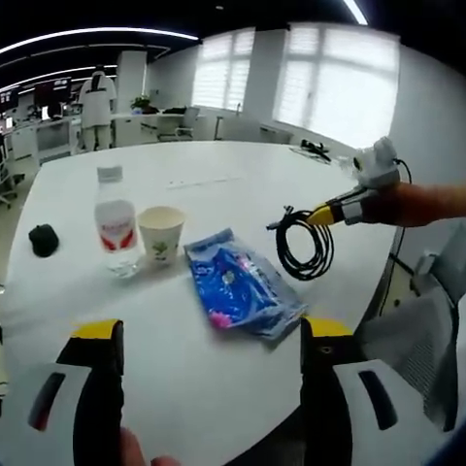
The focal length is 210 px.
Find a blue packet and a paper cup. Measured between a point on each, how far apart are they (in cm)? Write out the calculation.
Blue packet: at (245, 295), depth ≈ 27.3 cm
Paper cup: at (160, 223), depth ≈ 30.9 cm
Gap across the image ≈ 16.0 cm
Depth gap = 30.9 − 27.3 = 3.6 cm
Total distance = √(gap across the image² + depth gap²) = √(16.0² + 3.6²) = 16.4 cm
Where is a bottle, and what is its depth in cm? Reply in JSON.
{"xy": [115, 213], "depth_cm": 23.8}
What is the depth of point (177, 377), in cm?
19.5
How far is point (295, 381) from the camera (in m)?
0.197
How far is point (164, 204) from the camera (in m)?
0.513
